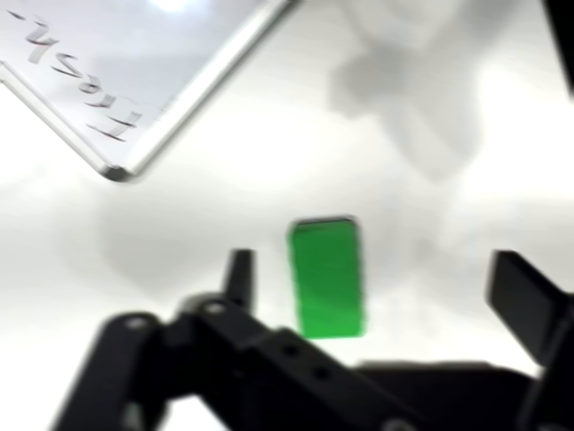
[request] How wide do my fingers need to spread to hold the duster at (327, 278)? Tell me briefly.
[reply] Looks like 0.059 m.
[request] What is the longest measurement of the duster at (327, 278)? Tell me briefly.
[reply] I'd guess 0.108 m.
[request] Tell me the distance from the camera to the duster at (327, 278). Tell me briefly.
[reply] 0.371 m, roughly.
